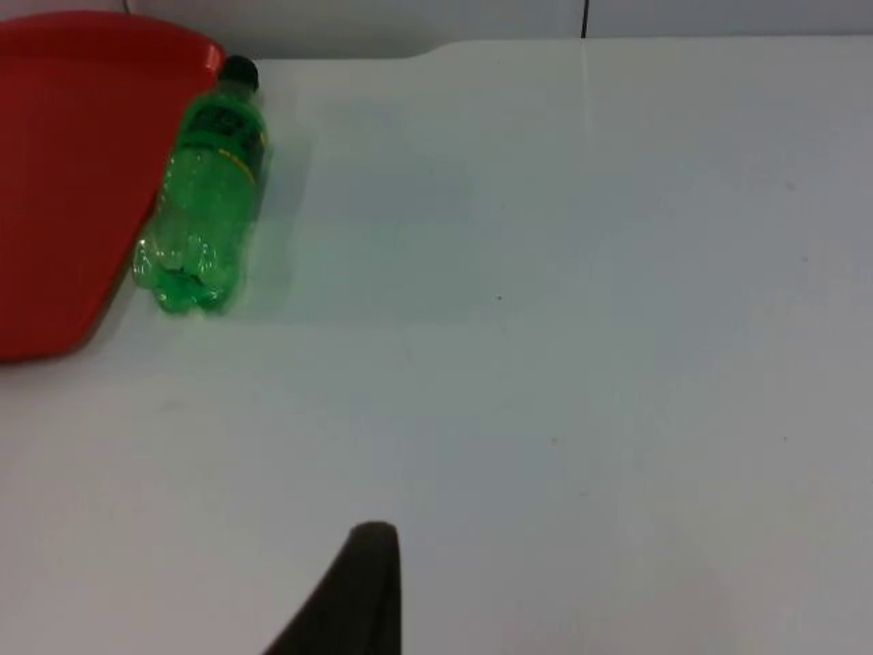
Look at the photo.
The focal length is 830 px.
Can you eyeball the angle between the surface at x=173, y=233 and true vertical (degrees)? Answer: 81 deg
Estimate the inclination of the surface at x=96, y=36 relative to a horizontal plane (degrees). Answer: 69 deg
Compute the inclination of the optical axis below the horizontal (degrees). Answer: 48 deg
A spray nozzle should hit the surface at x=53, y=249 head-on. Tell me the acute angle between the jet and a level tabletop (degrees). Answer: 89 deg
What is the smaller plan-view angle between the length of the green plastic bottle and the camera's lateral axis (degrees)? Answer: 84 deg
